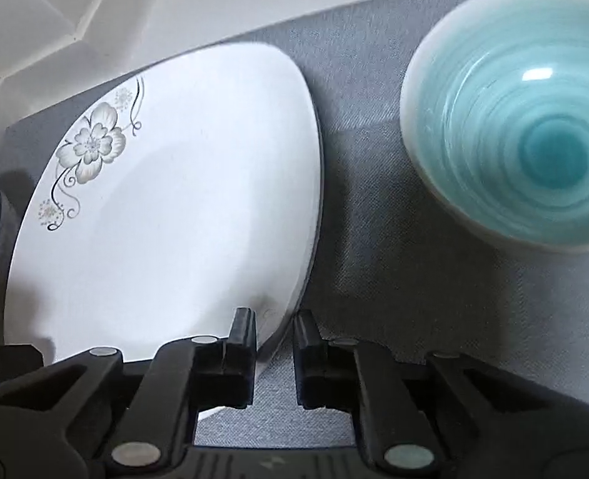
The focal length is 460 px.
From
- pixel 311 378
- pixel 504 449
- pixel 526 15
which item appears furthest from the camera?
pixel 526 15

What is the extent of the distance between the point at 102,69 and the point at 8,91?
128 millimetres

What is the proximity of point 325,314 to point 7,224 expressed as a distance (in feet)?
0.829

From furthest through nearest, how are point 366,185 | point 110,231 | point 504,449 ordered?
point 110,231 > point 366,185 > point 504,449

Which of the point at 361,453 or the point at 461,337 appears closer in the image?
the point at 361,453

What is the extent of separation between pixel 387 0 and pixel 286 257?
167 millimetres

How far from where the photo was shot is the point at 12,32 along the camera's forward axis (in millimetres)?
328

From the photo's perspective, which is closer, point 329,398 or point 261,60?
point 329,398

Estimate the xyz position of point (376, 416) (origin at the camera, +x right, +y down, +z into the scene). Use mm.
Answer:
(13, 28, 70)

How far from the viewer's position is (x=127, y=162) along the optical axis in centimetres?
28.6

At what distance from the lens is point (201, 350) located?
0.098m

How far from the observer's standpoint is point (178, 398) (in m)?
0.073

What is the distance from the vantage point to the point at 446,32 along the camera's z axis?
0.172m

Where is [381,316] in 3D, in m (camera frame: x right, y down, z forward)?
(0.036, 0.031, 0.188)

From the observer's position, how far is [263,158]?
0.233m

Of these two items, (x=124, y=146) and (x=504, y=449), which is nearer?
(x=504, y=449)

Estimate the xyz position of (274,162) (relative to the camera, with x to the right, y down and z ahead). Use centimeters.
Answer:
(-0.9, -3.7, 22.4)

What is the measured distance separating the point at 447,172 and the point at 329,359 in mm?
98

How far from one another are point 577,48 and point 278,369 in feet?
0.625

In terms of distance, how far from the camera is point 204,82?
0.847 ft

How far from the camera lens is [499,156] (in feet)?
0.607

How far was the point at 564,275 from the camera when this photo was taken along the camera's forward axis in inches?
6.27

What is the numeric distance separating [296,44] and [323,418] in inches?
8.20
